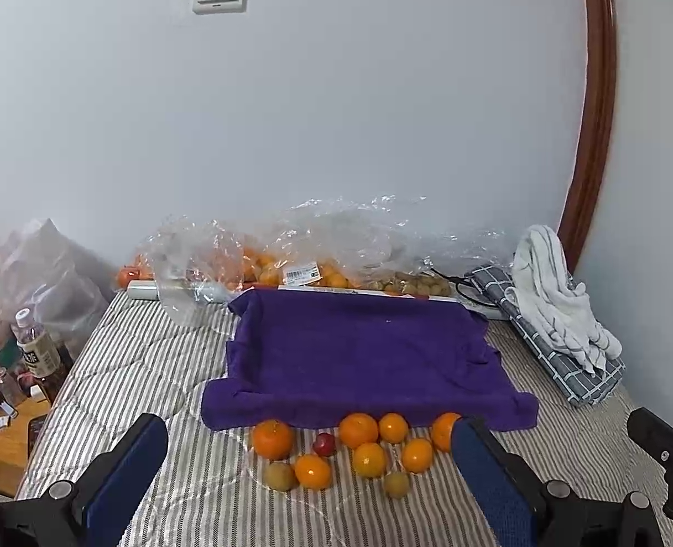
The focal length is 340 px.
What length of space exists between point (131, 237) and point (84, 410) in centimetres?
38.6

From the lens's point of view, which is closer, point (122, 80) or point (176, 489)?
point (176, 489)

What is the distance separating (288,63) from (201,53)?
149mm

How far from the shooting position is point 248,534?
0.211 metres

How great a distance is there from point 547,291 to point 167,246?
0.620m

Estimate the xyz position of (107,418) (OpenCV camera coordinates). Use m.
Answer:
(-0.251, 0.152, 0.286)

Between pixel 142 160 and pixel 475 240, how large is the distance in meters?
0.603

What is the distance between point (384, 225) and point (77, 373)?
52.6 cm

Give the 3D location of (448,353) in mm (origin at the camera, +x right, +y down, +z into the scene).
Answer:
(160, 110, 457)

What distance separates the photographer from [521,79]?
541mm

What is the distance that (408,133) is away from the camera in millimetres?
575

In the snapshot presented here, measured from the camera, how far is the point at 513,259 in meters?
0.619

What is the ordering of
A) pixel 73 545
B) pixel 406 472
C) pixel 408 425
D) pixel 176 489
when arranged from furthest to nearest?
pixel 408 425 > pixel 406 472 > pixel 176 489 > pixel 73 545

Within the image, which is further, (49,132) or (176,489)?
(49,132)

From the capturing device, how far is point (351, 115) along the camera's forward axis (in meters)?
0.549

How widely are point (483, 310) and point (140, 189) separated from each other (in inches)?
25.64

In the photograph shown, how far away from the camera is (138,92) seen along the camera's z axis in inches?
18.17

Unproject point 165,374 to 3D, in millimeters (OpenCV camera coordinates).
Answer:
(-207, 118, 362)

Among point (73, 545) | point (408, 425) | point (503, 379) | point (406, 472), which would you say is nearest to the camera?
point (73, 545)

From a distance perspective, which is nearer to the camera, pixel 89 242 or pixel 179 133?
pixel 179 133

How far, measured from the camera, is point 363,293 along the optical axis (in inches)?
20.80

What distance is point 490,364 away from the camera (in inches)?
16.15

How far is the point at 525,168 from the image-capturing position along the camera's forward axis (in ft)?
2.087
